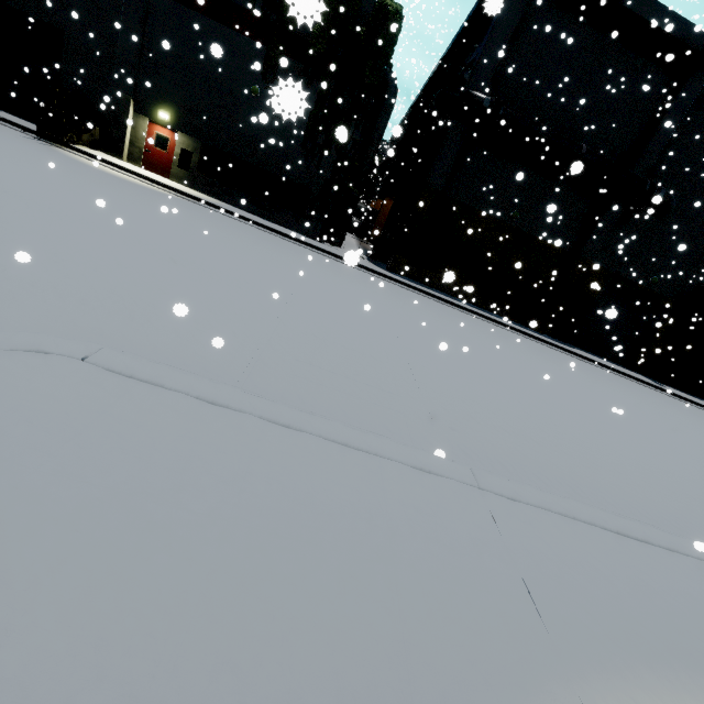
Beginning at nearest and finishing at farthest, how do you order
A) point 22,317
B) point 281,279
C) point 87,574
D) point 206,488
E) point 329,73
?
point 87,574
point 206,488
point 22,317
point 281,279
point 329,73

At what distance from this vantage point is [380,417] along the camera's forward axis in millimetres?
5133

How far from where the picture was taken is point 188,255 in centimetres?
870

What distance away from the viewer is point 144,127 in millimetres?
17969

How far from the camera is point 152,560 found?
2.03 metres

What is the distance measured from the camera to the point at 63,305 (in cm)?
454

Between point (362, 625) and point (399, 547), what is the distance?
0.73 m

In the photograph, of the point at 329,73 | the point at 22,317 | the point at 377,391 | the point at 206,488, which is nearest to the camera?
the point at 206,488

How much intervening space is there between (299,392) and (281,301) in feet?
12.8

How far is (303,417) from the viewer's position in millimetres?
3816

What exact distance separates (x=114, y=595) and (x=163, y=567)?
9.7 inches

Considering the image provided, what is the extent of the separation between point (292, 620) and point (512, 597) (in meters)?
1.81

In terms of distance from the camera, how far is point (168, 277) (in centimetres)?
684

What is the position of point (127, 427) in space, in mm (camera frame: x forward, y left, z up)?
(2816, 1800, -603)

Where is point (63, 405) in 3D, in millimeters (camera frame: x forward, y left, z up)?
(2766, 2269, -419)

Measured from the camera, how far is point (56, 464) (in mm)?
2314

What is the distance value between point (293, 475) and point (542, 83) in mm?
23237

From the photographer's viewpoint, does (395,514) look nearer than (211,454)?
No

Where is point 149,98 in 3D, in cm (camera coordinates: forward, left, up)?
(1752, 1010, 1262)

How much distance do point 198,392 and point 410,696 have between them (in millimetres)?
2868

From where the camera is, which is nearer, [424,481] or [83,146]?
[424,481]

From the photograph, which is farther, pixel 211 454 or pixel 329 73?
pixel 329 73

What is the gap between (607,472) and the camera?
21.8 ft
